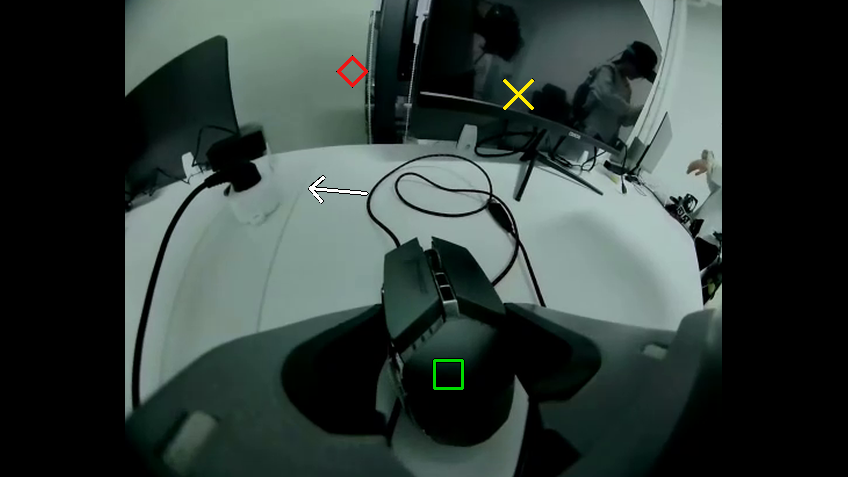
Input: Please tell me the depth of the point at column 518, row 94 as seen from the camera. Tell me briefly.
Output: That's 165mm.
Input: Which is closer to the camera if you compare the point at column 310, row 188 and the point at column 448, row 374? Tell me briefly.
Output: The point at column 448, row 374 is in front.
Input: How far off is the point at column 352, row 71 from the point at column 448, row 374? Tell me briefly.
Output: Looks like 609mm.
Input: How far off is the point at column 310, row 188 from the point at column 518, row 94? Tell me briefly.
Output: approx 303mm
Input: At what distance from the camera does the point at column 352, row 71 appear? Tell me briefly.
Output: Looks like 338mm.
